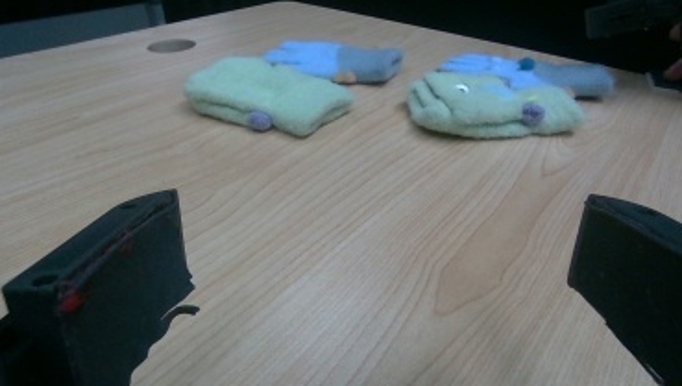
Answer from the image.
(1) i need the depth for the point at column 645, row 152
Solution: About 10 inches.
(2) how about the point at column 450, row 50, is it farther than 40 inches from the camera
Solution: No.
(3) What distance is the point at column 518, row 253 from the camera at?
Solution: About 7 inches.
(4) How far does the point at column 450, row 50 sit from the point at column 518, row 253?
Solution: About 12 inches.
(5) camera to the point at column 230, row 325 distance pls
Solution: About 6 inches.
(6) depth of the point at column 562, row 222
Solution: About 8 inches.
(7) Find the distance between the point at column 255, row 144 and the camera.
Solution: About 10 inches.
